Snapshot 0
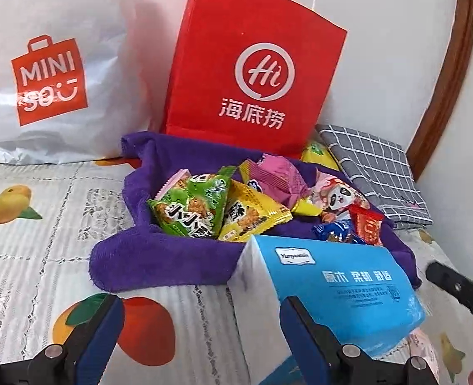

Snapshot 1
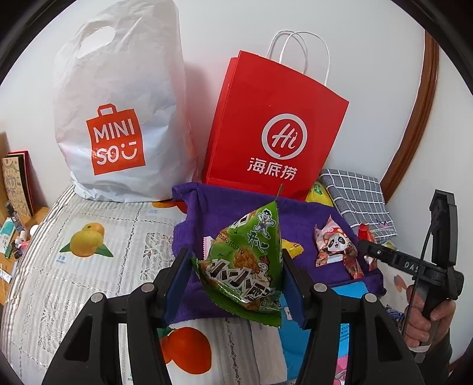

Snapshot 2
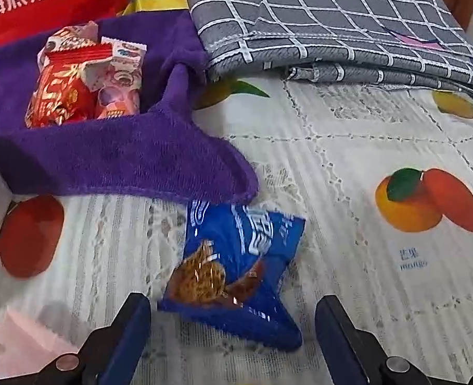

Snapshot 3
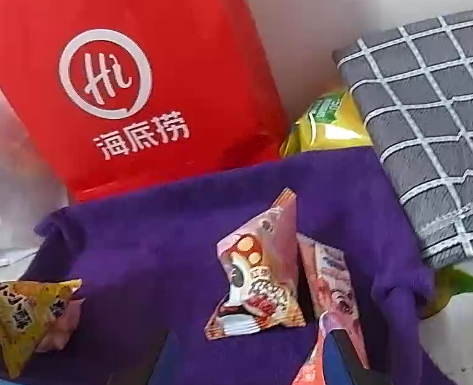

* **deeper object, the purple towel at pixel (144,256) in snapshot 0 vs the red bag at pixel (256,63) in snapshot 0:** the red bag
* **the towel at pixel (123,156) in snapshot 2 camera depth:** 147mm
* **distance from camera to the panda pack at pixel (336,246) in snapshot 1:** 262mm
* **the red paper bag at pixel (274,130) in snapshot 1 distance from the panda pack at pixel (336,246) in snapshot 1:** 217mm
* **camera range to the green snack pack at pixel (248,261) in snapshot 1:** 95mm
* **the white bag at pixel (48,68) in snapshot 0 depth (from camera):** 203mm
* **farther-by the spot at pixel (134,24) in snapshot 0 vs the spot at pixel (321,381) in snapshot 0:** 191mm
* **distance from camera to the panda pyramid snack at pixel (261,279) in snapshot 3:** 199mm
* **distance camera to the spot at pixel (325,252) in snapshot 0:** 173mm
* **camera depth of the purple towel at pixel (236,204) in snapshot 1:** 333mm
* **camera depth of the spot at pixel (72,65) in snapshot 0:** 213mm
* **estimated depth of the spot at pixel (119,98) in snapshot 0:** 265mm
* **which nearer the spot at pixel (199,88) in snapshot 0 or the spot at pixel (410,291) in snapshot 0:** the spot at pixel (410,291) in snapshot 0
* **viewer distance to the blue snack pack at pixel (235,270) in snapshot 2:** 112mm
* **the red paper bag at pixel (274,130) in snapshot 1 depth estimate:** 276mm
